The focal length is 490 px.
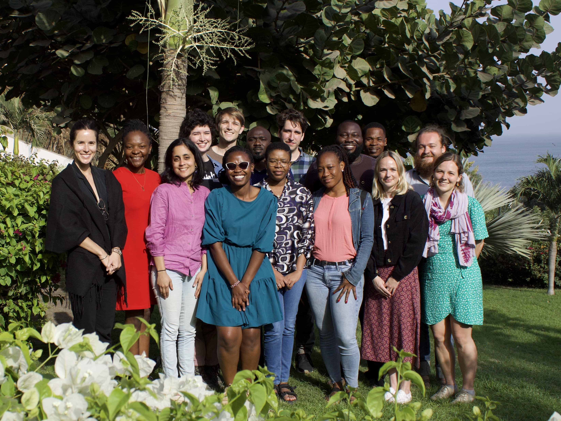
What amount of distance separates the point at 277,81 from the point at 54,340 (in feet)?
12.9

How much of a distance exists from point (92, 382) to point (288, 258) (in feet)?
9.21

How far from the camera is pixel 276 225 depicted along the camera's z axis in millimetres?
4020

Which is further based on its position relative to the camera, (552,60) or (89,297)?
(552,60)

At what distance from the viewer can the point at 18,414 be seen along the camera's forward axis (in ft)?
3.99

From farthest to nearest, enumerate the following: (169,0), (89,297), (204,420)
(169,0) → (89,297) → (204,420)

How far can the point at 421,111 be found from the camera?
225 inches

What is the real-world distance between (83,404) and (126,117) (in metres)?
6.06

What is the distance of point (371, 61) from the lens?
18.0 feet

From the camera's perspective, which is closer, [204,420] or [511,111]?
[204,420]

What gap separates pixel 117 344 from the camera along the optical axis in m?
1.44

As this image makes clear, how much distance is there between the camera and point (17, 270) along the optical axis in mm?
4148

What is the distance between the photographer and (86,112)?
19.8 ft

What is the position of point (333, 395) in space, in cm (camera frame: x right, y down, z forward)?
(15, 53, 140)

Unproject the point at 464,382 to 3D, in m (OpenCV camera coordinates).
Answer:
(1.53, 1.43, 4.06)

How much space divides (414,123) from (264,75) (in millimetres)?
1910

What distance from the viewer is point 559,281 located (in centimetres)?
1492

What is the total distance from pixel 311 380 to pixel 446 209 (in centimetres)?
205

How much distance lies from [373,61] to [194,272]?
3211 mm

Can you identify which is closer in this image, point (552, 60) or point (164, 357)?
point (164, 357)

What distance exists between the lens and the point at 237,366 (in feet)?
13.5

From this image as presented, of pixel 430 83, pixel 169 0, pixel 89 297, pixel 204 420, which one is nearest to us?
pixel 204 420

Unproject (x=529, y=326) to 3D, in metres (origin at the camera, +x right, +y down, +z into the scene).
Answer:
(4.67, 2.17, 9.16)
